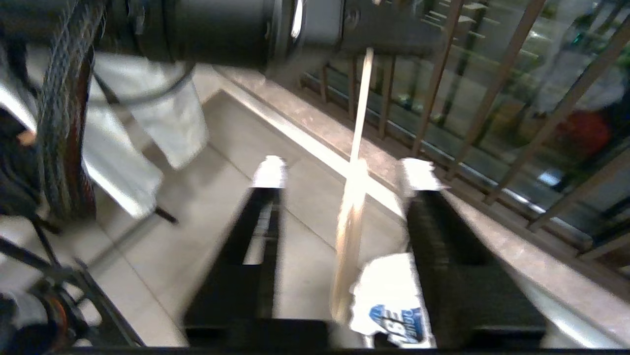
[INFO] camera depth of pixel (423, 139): 98.5 cm
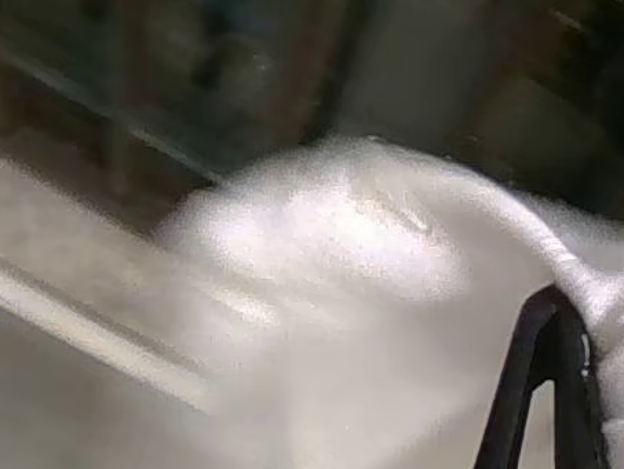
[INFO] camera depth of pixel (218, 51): 80.2 cm
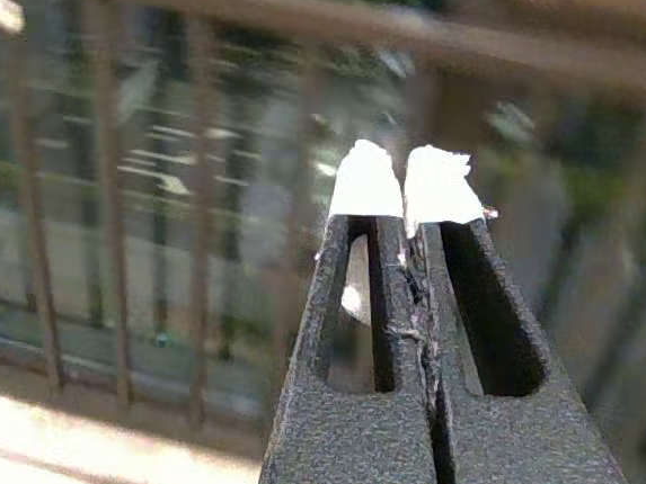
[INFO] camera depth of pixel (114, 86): 91.8 cm
